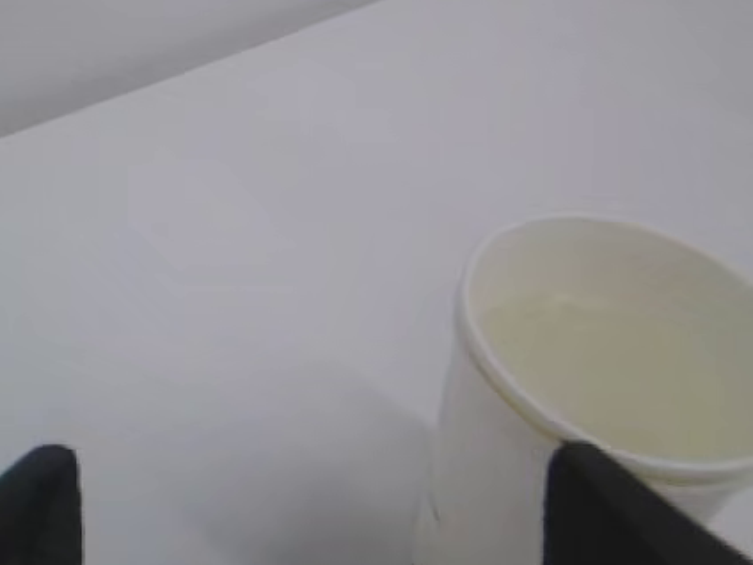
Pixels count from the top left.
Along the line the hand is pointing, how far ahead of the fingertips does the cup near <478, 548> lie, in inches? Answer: 2.2
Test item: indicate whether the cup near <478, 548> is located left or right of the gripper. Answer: right
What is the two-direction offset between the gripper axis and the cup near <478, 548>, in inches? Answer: right 1.4, down 2.0
